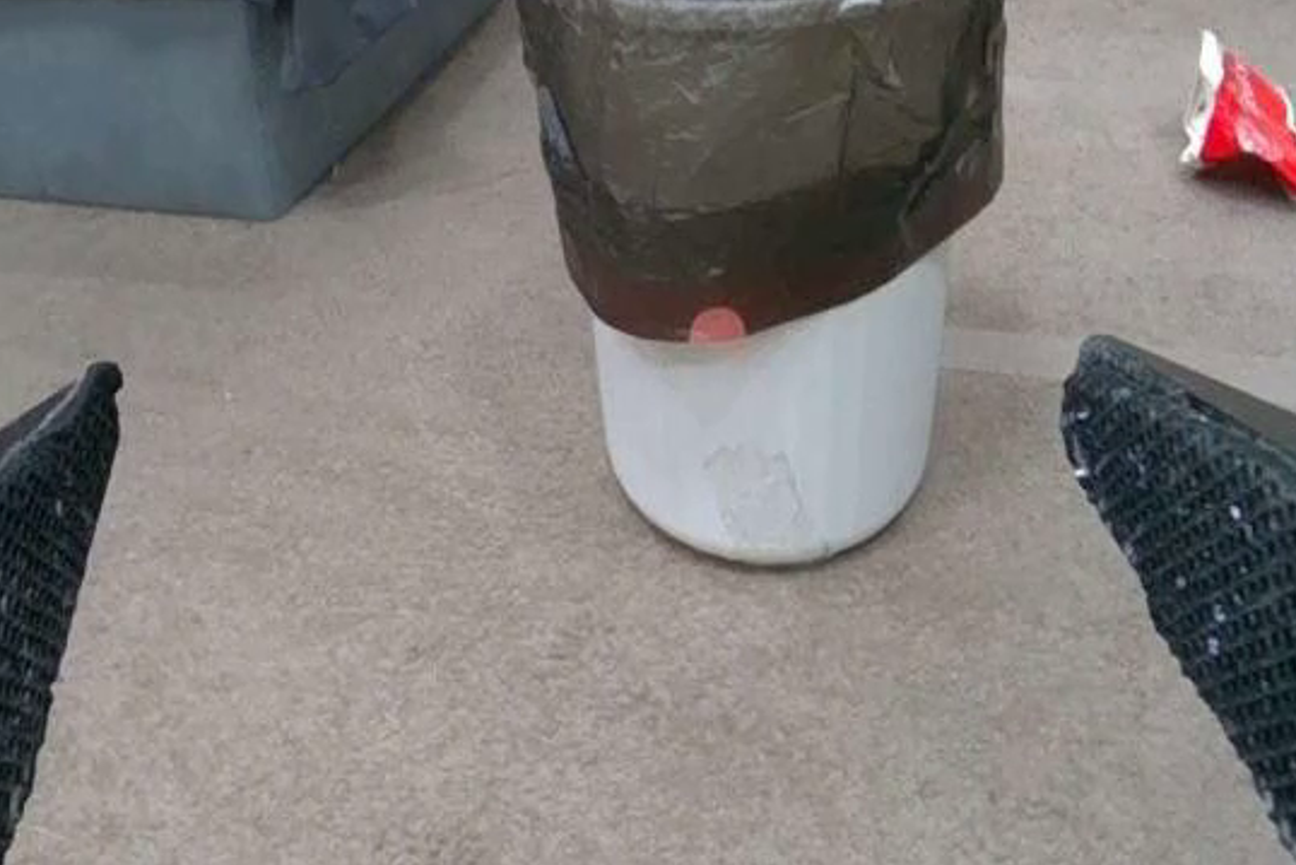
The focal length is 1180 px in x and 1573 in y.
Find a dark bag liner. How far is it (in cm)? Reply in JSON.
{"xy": [762, 27], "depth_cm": 53.1}
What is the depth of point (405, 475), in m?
0.762
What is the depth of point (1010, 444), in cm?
70.8
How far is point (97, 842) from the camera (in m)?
0.554
